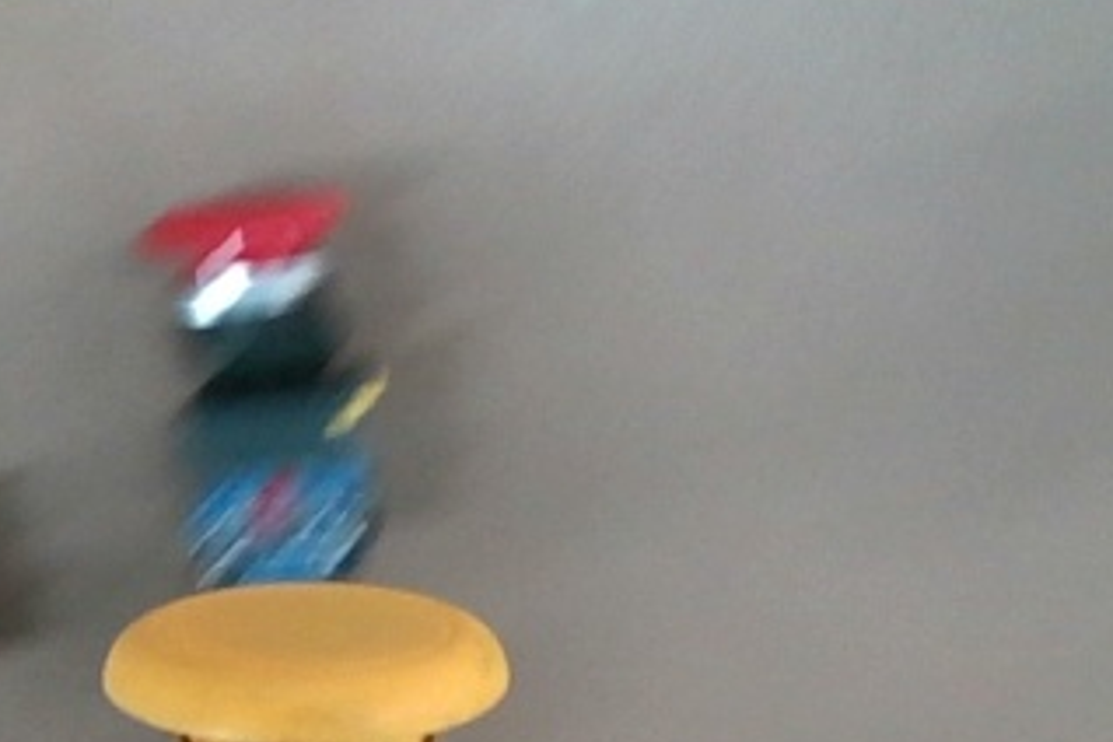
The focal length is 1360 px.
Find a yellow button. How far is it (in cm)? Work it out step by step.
Position in the image: (309, 677)
Edges: (107, 690), (505, 672)
Size in the image = √((505 − 107)² + (690 − 672)²) = 398 px
Actual size ≈ 4.0 cm
Distance from the camera = focal length × actual size / size in the image = 1360 × 4.0 / 398 = 13.7 cm
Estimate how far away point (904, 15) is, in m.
0.274
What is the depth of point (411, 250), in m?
0.293
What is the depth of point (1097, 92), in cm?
27.7
